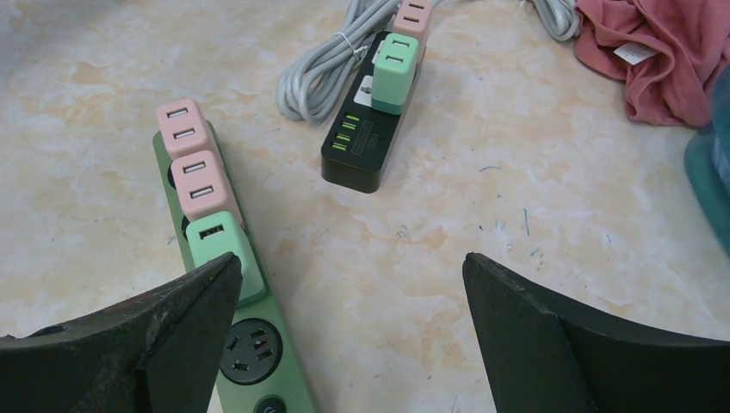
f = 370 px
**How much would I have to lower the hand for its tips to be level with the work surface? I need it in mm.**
Roughly 118mm.

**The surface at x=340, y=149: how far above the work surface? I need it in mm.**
Roughly 28mm.

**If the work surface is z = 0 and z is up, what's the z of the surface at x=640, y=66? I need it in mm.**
Roughly 26mm.

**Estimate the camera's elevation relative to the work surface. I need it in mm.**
Roughly 259mm.

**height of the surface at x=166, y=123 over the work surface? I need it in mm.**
Roughly 77mm.

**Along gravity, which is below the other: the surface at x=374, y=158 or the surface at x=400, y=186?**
The surface at x=400, y=186.

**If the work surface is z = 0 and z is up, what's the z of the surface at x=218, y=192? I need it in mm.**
Roughly 77mm.

